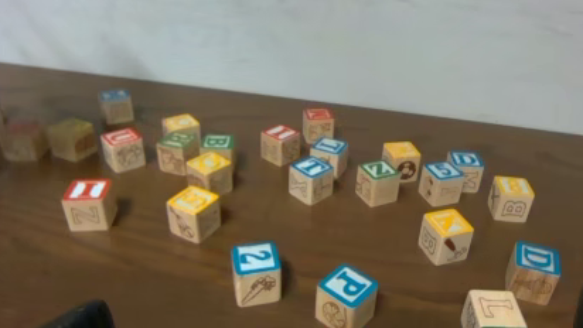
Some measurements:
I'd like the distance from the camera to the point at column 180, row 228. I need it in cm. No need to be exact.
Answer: 37
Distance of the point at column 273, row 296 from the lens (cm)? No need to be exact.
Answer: 32
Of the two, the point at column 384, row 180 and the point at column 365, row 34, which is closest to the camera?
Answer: point at column 384, row 180
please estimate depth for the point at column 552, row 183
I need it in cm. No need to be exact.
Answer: 46
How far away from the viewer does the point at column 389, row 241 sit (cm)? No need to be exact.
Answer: 38
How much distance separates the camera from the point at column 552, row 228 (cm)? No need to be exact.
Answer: 39
